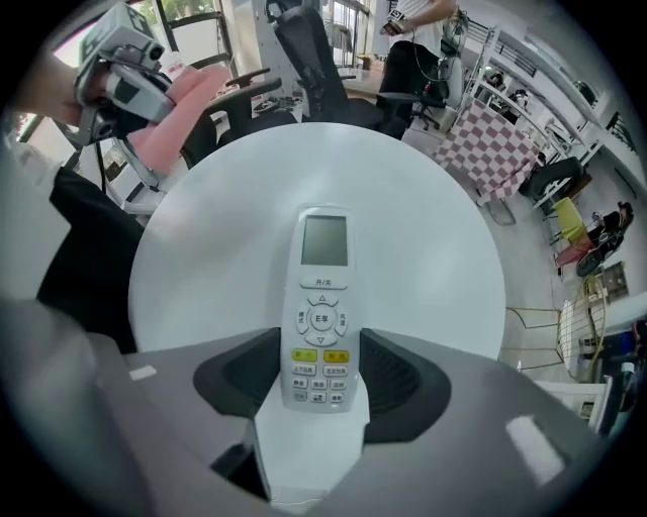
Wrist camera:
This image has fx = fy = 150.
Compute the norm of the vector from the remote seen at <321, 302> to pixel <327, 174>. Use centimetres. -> 15.4 centimetres.
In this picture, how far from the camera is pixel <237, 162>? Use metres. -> 0.194 metres.
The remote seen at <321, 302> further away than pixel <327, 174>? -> No.
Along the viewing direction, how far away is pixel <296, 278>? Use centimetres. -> 9.7 centimetres.
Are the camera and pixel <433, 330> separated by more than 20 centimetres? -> No.
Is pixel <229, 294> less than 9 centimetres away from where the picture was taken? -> No.
